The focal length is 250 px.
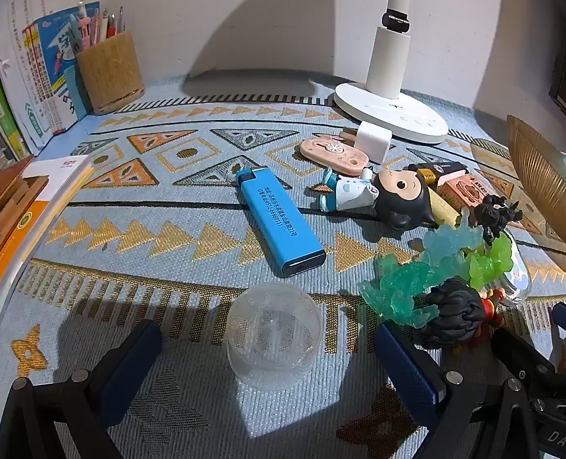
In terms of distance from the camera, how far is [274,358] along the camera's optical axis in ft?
0.237

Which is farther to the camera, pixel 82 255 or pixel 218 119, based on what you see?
pixel 218 119

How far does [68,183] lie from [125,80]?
22.8cm

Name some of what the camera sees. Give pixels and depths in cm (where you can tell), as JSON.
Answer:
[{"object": "pen holder", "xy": [110, 74], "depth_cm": 25.3}, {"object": "black-haired figurine", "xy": [399, 197], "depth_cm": 13.2}, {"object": "blue lighter", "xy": [281, 222], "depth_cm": 13.8}, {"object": "clear plastic cup", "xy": [274, 336]}]

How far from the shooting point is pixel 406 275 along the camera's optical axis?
0.108 metres

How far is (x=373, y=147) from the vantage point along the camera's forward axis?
0.640 feet

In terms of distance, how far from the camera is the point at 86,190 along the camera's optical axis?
17.0 centimetres

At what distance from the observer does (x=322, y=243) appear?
0.145 meters

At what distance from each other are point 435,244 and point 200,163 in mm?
180

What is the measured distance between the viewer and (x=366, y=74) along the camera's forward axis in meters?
0.339

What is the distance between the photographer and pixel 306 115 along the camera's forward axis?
10.27 inches

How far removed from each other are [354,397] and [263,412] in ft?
0.133

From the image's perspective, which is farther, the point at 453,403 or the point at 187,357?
the point at 187,357

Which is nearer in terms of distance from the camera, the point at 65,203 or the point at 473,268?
the point at 473,268

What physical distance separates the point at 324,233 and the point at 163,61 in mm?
407

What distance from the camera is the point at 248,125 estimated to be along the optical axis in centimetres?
23.8

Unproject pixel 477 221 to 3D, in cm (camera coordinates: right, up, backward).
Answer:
(14.2, 0.9, -14.5)

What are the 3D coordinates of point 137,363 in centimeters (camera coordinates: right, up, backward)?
(-5.5, -5.0, -7.4)
